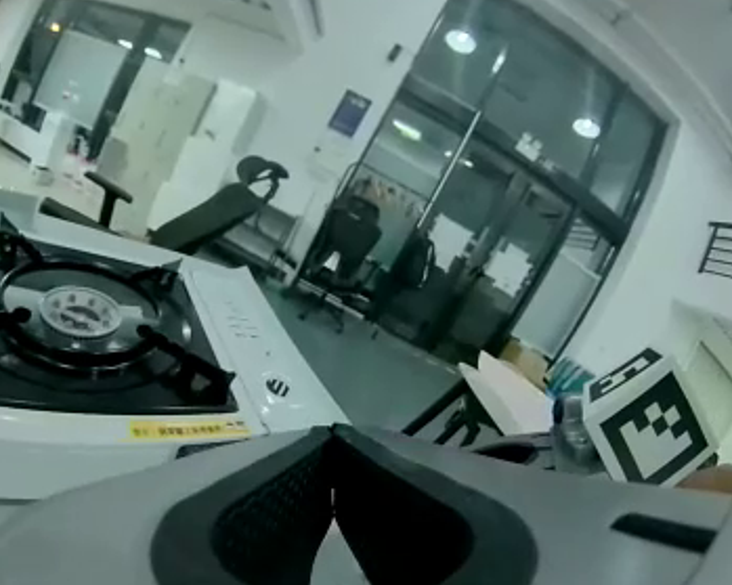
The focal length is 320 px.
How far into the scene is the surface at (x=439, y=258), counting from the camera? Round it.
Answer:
3.61 meters.
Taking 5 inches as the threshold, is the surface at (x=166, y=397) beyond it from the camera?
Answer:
Yes.
